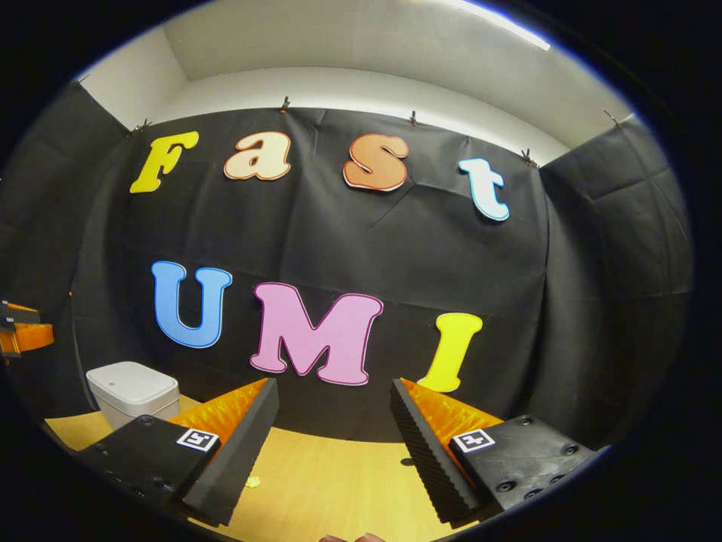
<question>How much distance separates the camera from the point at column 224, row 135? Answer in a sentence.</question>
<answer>From the lens, the point at column 224, row 135 is about 29.1 inches away.</answer>
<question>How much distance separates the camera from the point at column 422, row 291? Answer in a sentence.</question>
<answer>From the lens, the point at column 422, row 291 is about 26.6 inches away.</answer>
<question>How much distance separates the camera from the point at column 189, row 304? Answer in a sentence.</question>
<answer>From the lens, the point at column 189, row 304 is about 25.3 inches away.</answer>
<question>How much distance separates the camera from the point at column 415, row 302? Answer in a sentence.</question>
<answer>From the lens, the point at column 415, row 302 is about 26.5 inches away.</answer>
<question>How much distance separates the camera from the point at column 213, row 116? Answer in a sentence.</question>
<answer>From the lens, the point at column 213, row 116 is about 29.6 inches away.</answer>
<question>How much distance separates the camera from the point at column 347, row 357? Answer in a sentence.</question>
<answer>From the lens, the point at column 347, row 357 is about 26.1 inches away.</answer>
